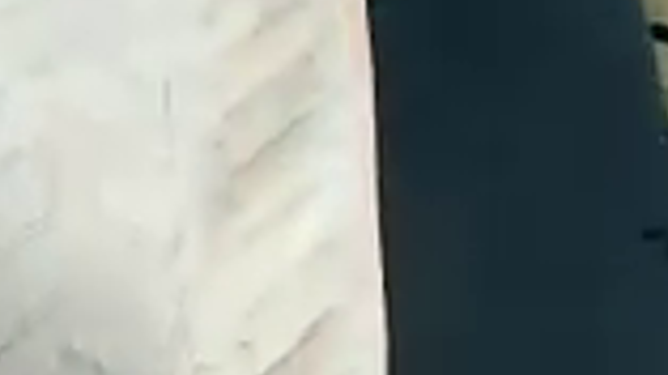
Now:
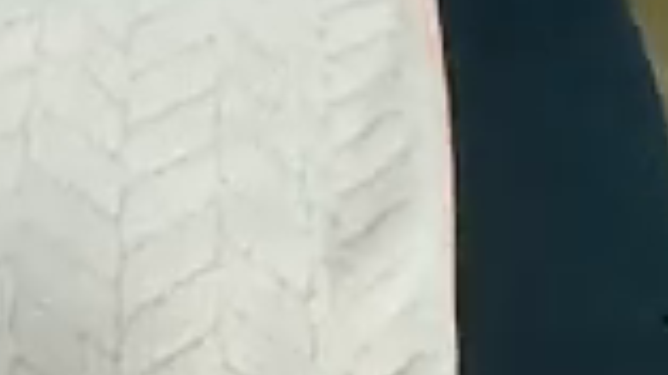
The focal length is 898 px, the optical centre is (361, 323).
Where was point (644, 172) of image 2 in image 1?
[610, 60]
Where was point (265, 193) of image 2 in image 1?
[123, 118]
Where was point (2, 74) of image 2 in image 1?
out of view
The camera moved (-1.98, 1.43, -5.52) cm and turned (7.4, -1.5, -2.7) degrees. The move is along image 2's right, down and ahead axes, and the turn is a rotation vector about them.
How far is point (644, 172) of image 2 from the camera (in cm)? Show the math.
In image 1: (610, 60)
Lens distortion: too large to triangulate
Estimated depth ≈ 36.0 cm
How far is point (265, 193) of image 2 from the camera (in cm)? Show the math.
In image 1: (123, 118)
Lens distortion: too large to triangulate
Estimated depth ≈ 25.7 cm
